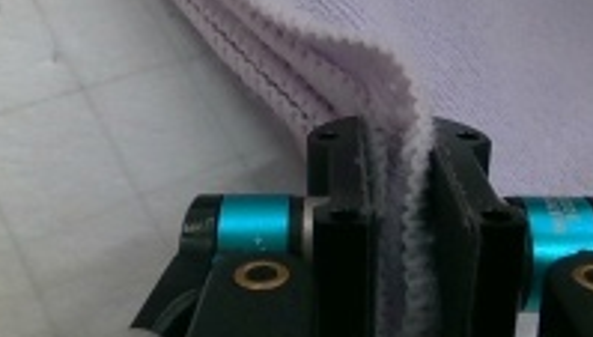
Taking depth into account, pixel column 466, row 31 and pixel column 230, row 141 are 3 inches apart.
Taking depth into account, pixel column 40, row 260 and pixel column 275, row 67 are 2 inches apart.
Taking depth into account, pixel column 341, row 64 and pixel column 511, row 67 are 3 inches apart.
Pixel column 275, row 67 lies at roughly 4 inches from the camera.
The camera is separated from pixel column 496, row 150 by 5 inches.
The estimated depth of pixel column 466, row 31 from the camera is 6 inches.
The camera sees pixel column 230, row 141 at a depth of 5 inches.
